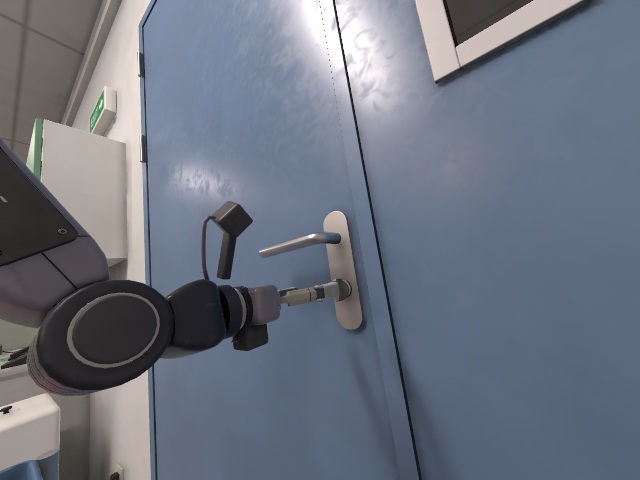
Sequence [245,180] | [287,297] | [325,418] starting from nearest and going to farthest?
[287,297] → [325,418] → [245,180]

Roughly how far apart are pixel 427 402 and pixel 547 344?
15.7 centimetres

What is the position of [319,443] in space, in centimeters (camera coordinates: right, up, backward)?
(-0.1, -35.2, -41.0)

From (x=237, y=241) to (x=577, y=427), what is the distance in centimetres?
59.6

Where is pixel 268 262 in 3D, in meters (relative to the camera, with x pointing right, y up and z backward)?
(-0.110, -0.048, -0.506)

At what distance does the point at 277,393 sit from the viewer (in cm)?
47.4

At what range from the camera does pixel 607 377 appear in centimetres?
22.3

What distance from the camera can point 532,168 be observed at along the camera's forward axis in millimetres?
261

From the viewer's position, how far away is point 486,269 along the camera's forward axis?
28.2 cm

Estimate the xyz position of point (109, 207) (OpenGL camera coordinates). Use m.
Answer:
(-0.924, 0.143, -1.039)

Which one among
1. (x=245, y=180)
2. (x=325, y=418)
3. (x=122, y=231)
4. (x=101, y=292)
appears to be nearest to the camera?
(x=101, y=292)

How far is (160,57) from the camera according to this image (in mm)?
920

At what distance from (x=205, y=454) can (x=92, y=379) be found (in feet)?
2.394

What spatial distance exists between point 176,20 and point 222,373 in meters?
1.174

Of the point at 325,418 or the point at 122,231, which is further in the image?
the point at 122,231

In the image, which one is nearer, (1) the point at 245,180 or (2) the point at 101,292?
(2) the point at 101,292

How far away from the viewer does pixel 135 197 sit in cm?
103.1

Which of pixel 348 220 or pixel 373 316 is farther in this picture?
pixel 348 220

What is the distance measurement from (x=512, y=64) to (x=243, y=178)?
50.7cm

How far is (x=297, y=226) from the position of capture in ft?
1.511

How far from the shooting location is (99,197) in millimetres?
1019

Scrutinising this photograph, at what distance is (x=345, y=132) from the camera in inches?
15.68

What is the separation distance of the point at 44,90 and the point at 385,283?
345.3 cm
